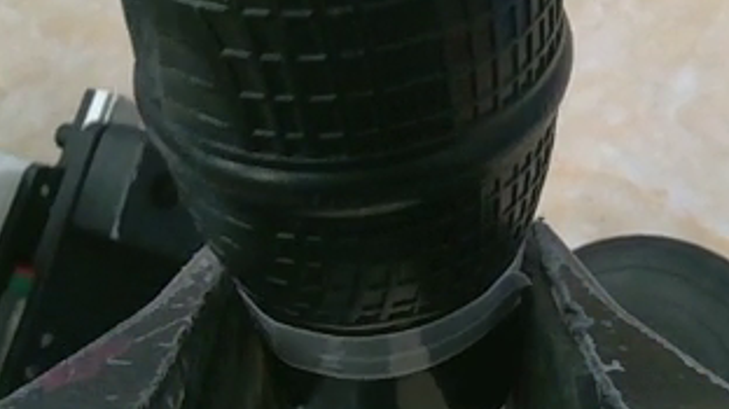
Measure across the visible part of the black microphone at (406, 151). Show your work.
Real span ≈ 3.9 cm
Edges: (173, 173), (553, 138)
Span in the image = sqrt((553 - 173)^2 + (173 - 138)^2) = 382 px
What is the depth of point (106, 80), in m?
0.531
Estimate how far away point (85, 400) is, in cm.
8.4
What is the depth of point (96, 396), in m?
0.085
